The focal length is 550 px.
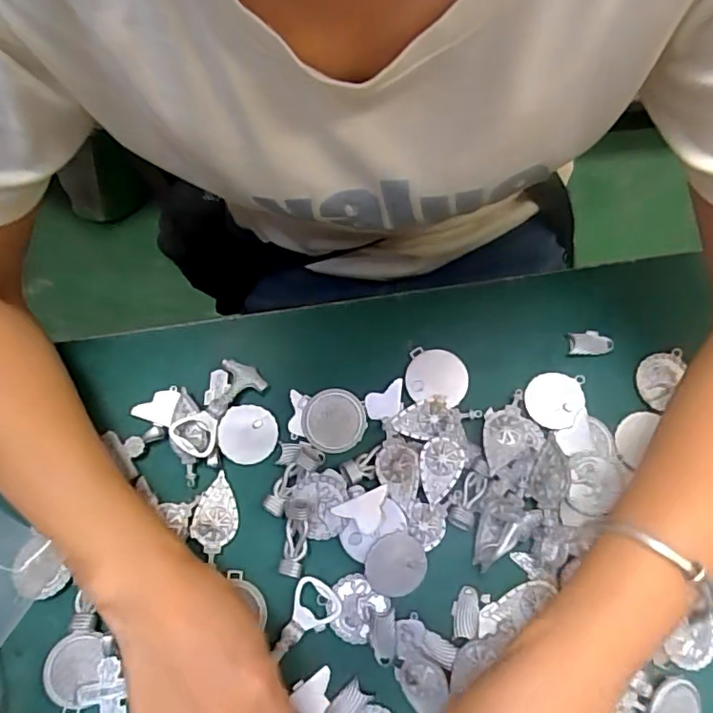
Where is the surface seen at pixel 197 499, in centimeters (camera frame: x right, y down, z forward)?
(-9.9, 8.9, 34.3)

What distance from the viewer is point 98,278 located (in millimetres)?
1138

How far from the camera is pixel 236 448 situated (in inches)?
13.64

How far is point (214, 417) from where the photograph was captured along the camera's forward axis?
346mm

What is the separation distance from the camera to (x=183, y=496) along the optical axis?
13.62 inches

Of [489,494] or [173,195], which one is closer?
[489,494]

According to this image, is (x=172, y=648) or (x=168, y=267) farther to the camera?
(x=168, y=267)

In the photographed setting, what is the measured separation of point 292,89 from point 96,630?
1.030 ft

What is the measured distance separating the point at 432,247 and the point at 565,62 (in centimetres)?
24.7

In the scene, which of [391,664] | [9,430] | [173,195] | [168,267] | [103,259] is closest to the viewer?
[9,430]

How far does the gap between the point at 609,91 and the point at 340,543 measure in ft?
0.905

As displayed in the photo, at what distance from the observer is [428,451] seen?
343mm

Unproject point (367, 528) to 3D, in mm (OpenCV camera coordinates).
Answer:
(7, 104, 331)

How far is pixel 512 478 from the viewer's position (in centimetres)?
33.9

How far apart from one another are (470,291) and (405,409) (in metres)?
0.095

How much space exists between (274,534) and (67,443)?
0.131m

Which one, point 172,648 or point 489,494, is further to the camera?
point 489,494

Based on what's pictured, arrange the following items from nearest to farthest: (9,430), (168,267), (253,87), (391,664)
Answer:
(253,87) < (9,430) < (391,664) < (168,267)

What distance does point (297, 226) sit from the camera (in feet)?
1.337

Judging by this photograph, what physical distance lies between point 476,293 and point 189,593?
254 millimetres

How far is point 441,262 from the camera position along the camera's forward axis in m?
0.484

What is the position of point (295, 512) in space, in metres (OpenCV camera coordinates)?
(-0.036, 0.094, 0.330)

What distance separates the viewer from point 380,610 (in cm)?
32.7
